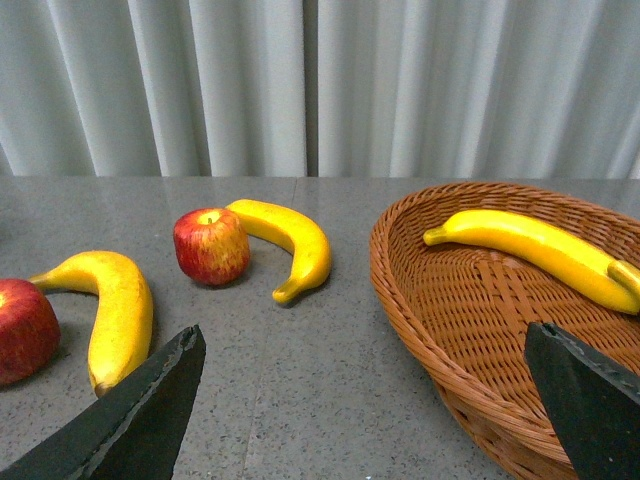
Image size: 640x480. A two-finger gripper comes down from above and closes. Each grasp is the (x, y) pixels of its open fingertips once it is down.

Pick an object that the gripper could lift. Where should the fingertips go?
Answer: [[168, 246], [254, 246]]

